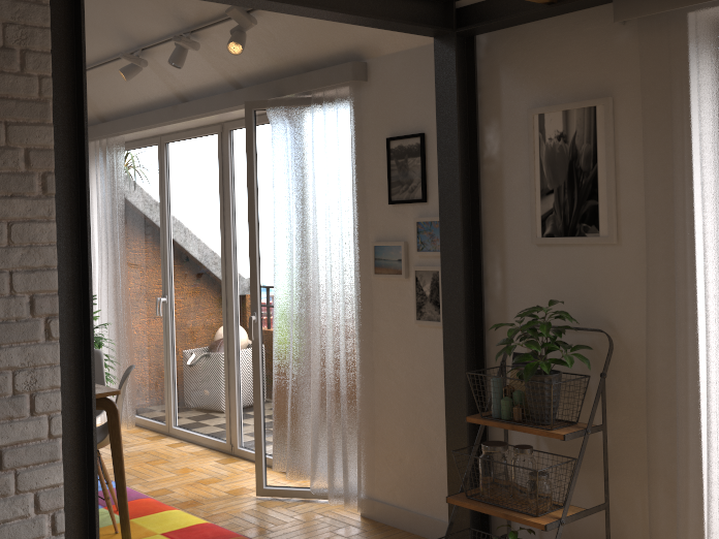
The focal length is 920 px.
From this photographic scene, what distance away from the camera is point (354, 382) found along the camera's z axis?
4819mm

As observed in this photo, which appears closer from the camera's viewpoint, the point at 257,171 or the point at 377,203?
the point at 377,203

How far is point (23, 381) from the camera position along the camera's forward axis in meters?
2.68

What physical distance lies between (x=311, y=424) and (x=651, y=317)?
85.8 inches

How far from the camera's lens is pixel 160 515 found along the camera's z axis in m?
4.94

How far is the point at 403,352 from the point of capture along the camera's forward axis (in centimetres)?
457

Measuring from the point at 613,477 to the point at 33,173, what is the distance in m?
2.45

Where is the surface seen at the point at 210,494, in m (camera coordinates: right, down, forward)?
(-0.86, 1.29, 5.37)

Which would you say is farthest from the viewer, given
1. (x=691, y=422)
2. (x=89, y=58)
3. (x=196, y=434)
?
(x=196, y=434)

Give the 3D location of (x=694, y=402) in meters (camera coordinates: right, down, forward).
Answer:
(1.21, 0.48, 3.32)

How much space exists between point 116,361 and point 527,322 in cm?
424

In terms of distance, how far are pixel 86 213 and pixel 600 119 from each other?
198cm

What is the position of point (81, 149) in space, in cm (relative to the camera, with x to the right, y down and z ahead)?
(-88, -38, 291)

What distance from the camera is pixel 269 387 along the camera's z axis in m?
5.23

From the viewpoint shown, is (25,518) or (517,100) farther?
(517,100)

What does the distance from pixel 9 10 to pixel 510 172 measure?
7.10ft

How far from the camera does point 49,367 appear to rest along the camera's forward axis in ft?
8.94

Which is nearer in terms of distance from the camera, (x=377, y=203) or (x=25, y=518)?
(x=25, y=518)

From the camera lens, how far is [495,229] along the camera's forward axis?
4056 mm

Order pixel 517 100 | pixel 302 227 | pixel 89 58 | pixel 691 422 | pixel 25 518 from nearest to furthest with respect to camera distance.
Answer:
pixel 25 518
pixel 691 422
pixel 517 100
pixel 302 227
pixel 89 58

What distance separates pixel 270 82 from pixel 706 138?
270cm

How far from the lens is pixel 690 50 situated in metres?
3.26

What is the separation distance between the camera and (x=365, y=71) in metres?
4.66
